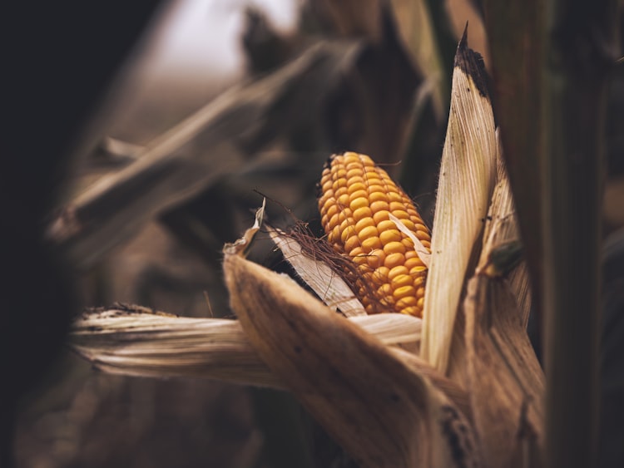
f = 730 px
1. The corn husk at (x=197, y=344) or the point at (x=3, y=91), which one's closer?
Looks like the point at (x=3, y=91).
2. how far away is the corn cob from the camera in this shot
In mm, please.
The depth is 395 mm.
3. Is the separation between the point at (x=25, y=23) and the camera under 500 mm? (Y/N)
Y
